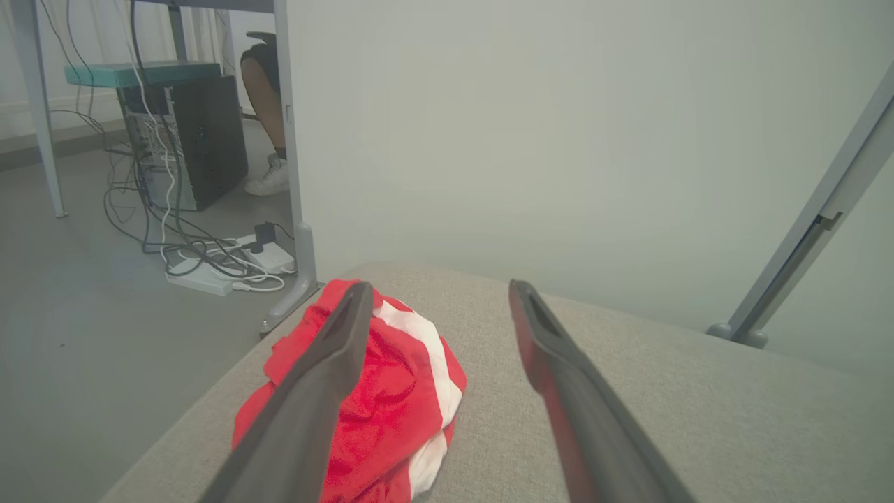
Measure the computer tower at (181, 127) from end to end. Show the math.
Real size ≈ 46.7 cm
Edges: (176, 82), (193, 210)
Size in pixels = √((193 − 176)² + (210 − 82)²) = 129 px
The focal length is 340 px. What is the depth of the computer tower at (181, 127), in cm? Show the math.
Depth = focal length × real size ÷ size in pixels = 340 × 46.7 ÷ 129 = 123.1 cm
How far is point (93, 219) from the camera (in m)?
1.245
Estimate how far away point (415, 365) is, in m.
0.274
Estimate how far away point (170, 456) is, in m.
0.240
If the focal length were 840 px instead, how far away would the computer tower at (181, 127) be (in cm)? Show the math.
Depth = focal length × real size ÷ size in pixels = 840 × 46.7 ÷ 129 = 304.1 cm
